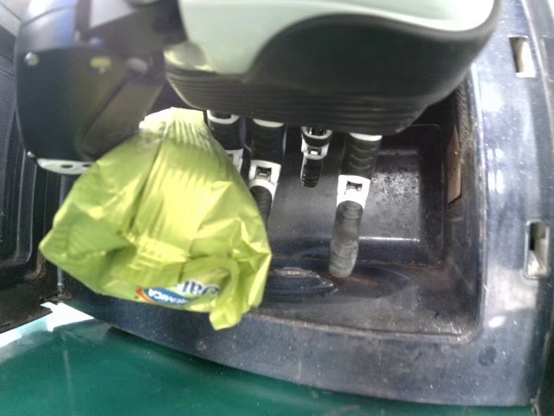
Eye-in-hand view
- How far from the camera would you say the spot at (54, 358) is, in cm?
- 17.3 cm.
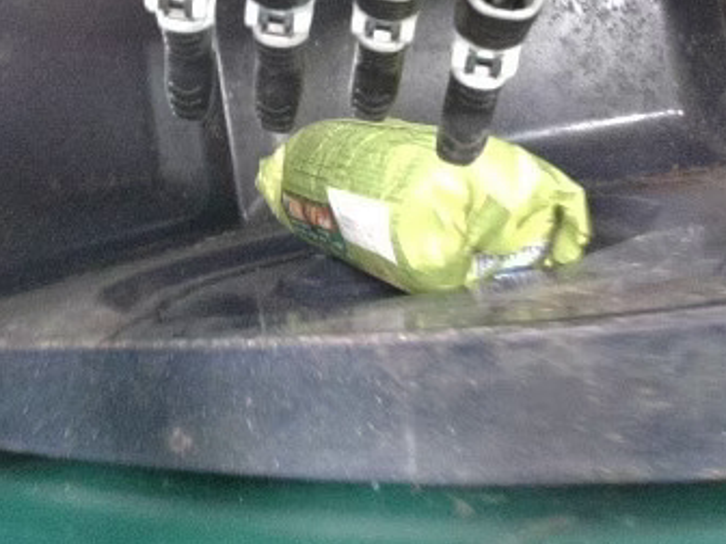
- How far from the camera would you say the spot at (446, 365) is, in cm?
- 17.2 cm.
